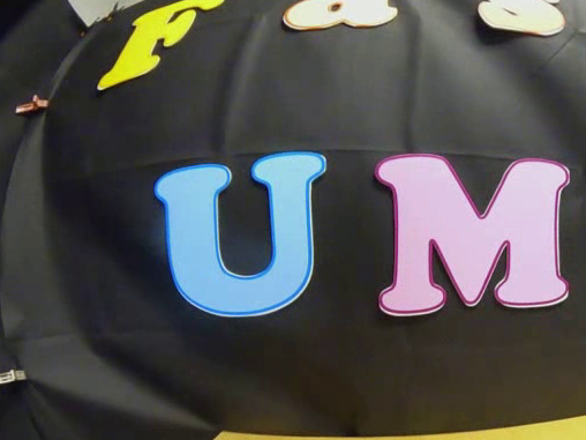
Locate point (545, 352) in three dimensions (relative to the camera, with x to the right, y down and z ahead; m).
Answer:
(0.460, 0.275, 0.525)

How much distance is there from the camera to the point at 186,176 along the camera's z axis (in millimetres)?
718

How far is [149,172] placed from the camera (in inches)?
29.10

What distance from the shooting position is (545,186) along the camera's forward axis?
0.538 m

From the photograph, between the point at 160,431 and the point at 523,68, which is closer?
the point at 523,68

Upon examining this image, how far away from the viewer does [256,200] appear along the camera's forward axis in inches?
26.69

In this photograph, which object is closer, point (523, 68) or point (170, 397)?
point (523, 68)

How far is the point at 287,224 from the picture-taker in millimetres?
656

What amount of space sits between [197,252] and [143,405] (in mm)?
404

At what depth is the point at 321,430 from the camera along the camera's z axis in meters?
0.651

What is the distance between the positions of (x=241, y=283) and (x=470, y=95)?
56.2cm

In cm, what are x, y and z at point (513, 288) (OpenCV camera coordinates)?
(38.1, 12.7, 54.7)

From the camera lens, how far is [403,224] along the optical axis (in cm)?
60.7

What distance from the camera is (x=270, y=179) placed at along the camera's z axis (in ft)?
2.202

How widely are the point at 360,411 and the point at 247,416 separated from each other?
248mm

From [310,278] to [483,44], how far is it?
61.0 cm

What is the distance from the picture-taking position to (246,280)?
67.0cm

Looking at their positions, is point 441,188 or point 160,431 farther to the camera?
point 160,431

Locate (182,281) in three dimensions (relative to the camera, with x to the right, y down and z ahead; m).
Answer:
(-0.222, 0.118, 0.701)

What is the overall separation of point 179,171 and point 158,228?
0.127 m

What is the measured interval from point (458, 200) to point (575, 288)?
0.294 metres
